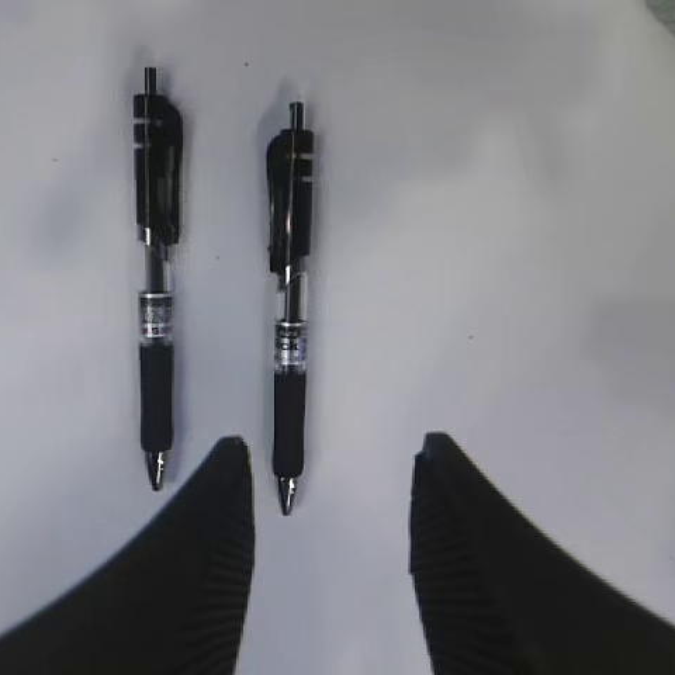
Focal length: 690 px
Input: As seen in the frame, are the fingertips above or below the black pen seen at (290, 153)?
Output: below
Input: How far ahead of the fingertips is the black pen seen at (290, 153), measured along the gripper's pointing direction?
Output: ~0.134 meters
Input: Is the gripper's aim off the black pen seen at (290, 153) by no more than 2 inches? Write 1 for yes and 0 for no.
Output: 1
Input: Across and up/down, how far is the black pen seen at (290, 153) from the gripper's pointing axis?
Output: left: 0.010 meters; up: 0.025 meters
